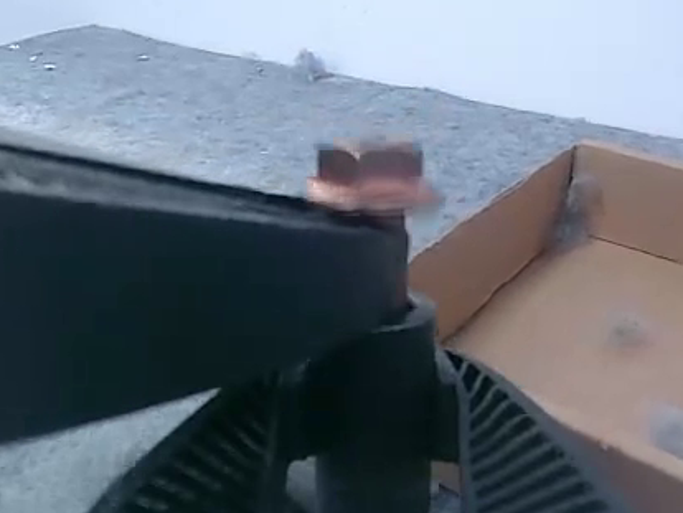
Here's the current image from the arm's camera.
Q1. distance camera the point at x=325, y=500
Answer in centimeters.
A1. 12 cm

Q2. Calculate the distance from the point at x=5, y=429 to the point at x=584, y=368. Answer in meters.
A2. 0.20 m

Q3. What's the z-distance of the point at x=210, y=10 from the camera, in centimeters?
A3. 58 cm

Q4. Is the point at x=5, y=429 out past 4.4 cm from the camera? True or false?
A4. True

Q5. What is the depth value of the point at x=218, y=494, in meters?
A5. 0.09 m

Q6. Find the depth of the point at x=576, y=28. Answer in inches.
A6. 16 in

